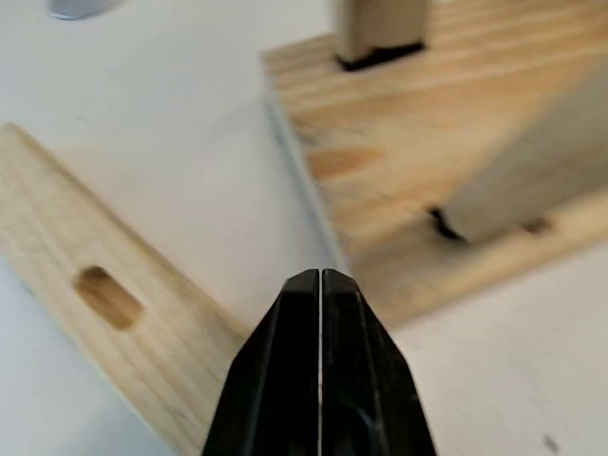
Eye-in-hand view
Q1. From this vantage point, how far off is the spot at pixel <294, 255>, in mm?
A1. 127 mm

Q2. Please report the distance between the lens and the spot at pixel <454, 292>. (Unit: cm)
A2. 10.6 cm

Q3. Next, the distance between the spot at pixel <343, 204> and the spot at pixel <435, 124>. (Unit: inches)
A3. 2.3 in

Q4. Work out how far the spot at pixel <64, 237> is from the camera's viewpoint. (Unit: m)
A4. 0.122 m

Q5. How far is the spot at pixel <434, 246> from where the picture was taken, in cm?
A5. 10.9 cm

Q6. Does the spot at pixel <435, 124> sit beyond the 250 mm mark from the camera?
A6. no

